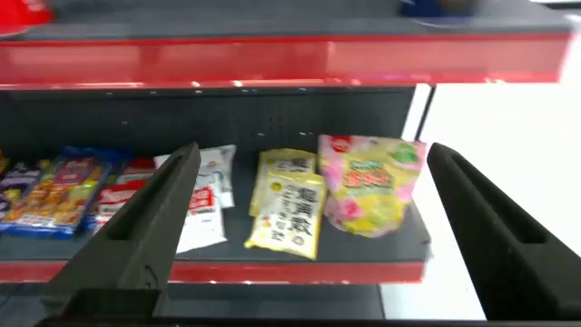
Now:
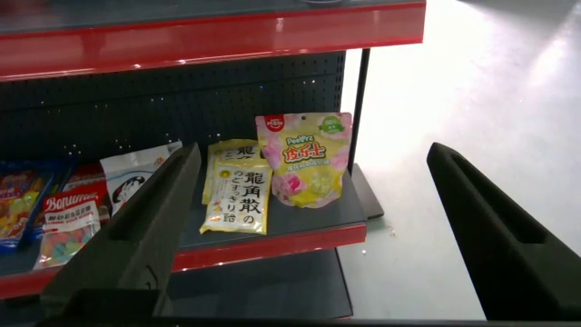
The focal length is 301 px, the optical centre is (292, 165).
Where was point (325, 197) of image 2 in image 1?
[382, 227]
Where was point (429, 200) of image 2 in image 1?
hidden
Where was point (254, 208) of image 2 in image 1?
[305, 229]
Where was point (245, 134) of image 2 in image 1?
[300, 145]
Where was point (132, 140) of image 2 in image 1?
[187, 138]
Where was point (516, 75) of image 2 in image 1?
out of view
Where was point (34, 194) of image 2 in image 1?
[93, 183]
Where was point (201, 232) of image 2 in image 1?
[247, 247]
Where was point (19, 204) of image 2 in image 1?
[78, 191]
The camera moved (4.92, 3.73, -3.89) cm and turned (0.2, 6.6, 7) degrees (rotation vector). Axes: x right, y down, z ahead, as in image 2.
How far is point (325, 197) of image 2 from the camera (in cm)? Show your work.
Same point in image 1: (382, 227)
Lens distortion: small
Corrected for the turn = (382, 227) rotated by (-0.2, -6.6, -7) degrees = (352, 217)
Disparity in x = 352 − 325 = 27 px
Pixels from centre = 352 − 292 = 60 px
Depth = (focal length × move right − pixels from centre × move ahead) / disparity = (301 × 4.92 − 60 × (-3.89)) / 27 = (1480.92 − (-233.4)) / 27 = 1714.32 / 27 = 63.5 cm
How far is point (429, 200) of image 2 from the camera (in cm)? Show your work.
Same point in image 1: hidden, so can't triangulate
Depth by eye ≈ 122.6 cm
